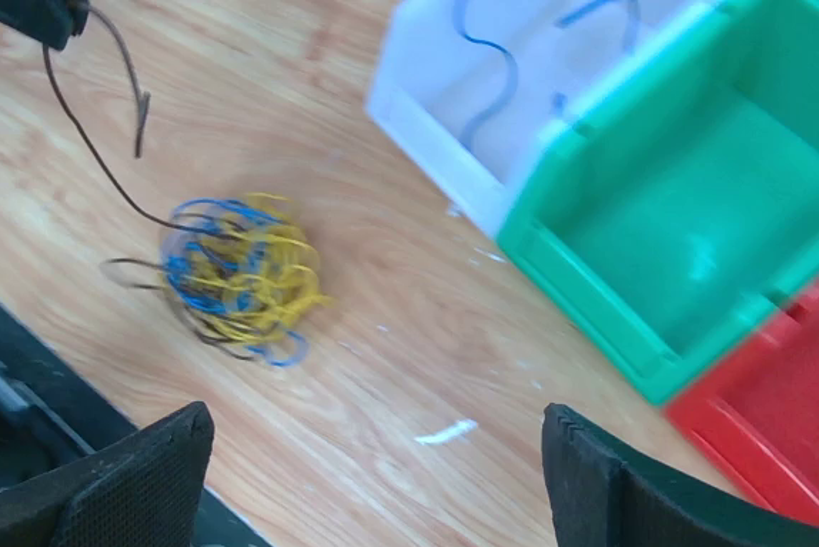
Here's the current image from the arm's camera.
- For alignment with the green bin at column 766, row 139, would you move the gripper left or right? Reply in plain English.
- To grasp the green bin at column 766, row 139, the jaws have to slide right.
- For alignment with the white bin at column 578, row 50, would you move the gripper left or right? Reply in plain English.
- To grasp the white bin at column 578, row 50, the jaws have to slide right.
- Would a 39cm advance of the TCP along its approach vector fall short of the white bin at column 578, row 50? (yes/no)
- no
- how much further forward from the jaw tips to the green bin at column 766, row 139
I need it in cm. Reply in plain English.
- The approach-axis offset between the TCP and the green bin at column 766, row 139 is 22.7cm.
